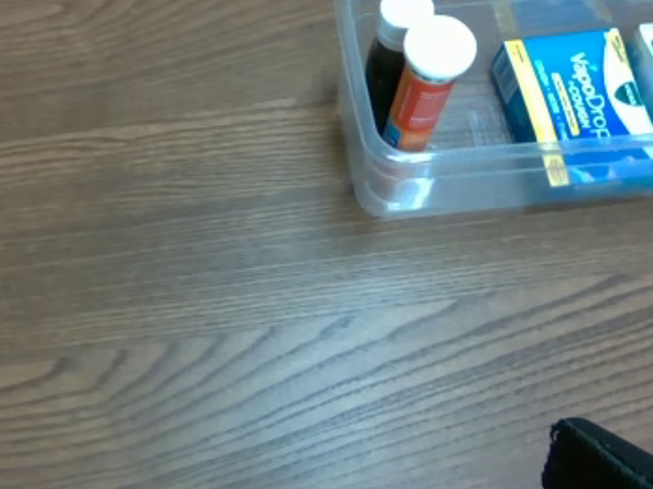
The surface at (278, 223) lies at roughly 0.407 m from the camera.
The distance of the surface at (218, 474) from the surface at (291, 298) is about 0.113 m.
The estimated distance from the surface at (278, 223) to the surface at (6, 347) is 0.190 m.
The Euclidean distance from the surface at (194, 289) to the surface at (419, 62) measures 0.195 m.
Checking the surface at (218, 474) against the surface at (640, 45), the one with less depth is the surface at (218, 474).
